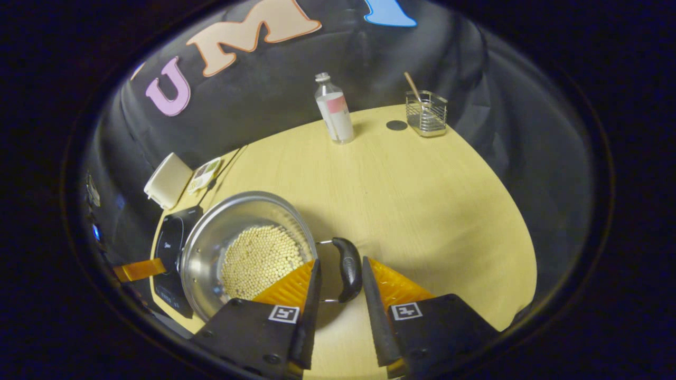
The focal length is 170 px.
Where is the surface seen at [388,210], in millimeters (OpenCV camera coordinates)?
(79, 29, 261)

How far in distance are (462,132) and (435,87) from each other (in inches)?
9.85

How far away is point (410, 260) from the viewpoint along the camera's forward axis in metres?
0.203

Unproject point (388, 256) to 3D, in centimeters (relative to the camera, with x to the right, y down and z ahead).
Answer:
(6.9, 9.7, 21.5)

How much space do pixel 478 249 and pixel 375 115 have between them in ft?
1.531

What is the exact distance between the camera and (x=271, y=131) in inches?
21.02

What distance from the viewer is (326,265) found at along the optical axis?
227 millimetres

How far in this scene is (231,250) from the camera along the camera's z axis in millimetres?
259

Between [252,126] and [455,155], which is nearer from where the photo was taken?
[455,155]

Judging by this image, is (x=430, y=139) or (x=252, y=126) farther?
(x=252, y=126)

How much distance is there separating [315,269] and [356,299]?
4.58 inches

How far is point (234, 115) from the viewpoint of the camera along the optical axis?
1.458 ft

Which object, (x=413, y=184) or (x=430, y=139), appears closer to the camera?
(x=413, y=184)

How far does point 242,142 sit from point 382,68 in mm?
566

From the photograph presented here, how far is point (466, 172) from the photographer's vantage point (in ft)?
0.849

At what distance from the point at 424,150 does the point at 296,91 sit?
409mm

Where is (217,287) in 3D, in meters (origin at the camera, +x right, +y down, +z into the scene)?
(-0.226, 0.199, 0.210)

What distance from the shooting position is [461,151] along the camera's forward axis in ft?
0.955

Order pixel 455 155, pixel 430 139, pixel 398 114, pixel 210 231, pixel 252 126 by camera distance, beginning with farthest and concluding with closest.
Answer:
pixel 252 126
pixel 398 114
pixel 430 139
pixel 455 155
pixel 210 231

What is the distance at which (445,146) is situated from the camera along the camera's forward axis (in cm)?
31.1

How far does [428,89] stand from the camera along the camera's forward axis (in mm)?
396

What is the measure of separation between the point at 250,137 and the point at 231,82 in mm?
257

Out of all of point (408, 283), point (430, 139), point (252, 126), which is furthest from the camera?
point (252, 126)
